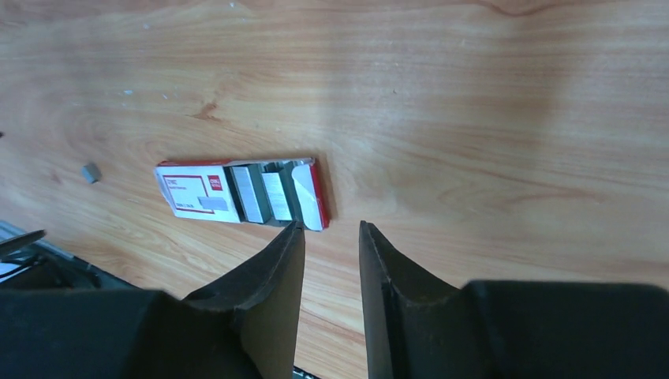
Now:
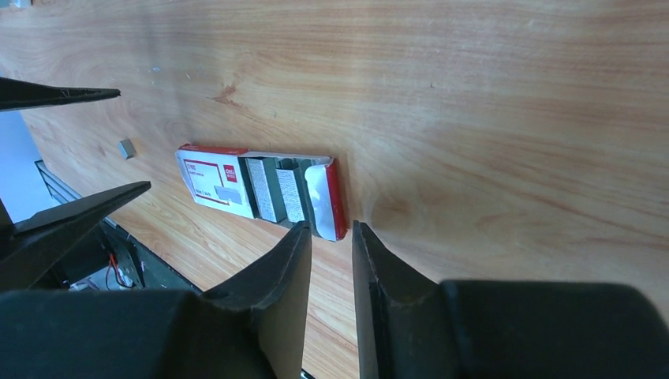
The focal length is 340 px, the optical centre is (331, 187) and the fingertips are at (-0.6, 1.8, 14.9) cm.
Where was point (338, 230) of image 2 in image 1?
[323, 222]
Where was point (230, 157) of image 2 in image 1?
[215, 167]
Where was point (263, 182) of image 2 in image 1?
[248, 187]
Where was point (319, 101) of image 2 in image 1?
[299, 111]
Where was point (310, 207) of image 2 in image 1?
[296, 204]
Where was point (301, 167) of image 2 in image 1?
[286, 169]
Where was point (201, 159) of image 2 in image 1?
[183, 173]
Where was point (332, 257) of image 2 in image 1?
[317, 247]
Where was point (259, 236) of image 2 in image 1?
[243, 241]
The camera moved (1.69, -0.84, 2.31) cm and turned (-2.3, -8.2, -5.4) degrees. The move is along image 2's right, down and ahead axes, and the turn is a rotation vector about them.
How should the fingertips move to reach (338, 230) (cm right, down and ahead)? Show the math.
Match in image 1: (323, 222)
Lens distortion: small
Without the rotation = (323, 222) rotated by (2.3, 8.2, 5.4) degrees = (369, 210)
Parallax in x = 369 - 338 = 31 px
Pixels from centre = 369 - 331 = 38 px
Depth = (focal length × move right - pixels from centre × move ahead) / parallax = (340 × 1.69 - 38 × 2.31) / 31 = (574.6 - 87.78) / 31 = 486.82 / 31 = 15.7 cm
Right of the camera = (x - centre x) × depth / focal length = (338 - 331) × 15.7 / 340 = 0.3 cm
Down from the camera = (y - centre y) × depth / focal length = (230 - 187) × 15.7 / 340 = 2.0 cm
Offset = (right, down, depth) - fingertips = (0.3, 2.0, 15.7) - (-0.6, 1.8, 14.9) = (0.9, 0.2, 0.8) cm
Between the fingers? yes
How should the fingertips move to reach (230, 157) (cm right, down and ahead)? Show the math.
Match in image 1: (215, 167)
Lens distortion: small
Without the rotation = (215, 167) rotated by (2.3, 8.2, 5.4) degrees = (270, 146)
Parallax in x = 270 - 230 = 40 px
Pixels from centre = 270 - 331 = -61 px
Depth = (focal length × move right - pixels from centre × move ahead) / parallax = (340 × 1.69 - (-61) × 2.31) / 40 = (574.6 - (-140.91)) / 40 = 715.51 / 40 = 17.9 cm
Right of the camera = (x - centre x) × depth / focal length = (230 - 331) × 17.9 / 340 = -5.3 cm
Down from the camera = (y - centre y) × depth / focal length = (157 - 187) × 17.9 / 340 = -1.6 cm
Offset = (right, down, depth) - fingertips = (-5.3, -1.6, 17.9) - (-0.6, 1.8, 14.9) = (-4.7, -3.4, 3.0) cm
Between the fingers? no
